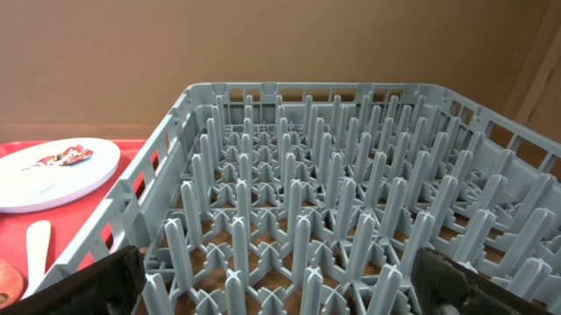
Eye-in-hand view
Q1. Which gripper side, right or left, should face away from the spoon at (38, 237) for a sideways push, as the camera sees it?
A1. right

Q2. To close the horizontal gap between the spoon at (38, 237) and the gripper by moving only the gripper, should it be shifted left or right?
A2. left

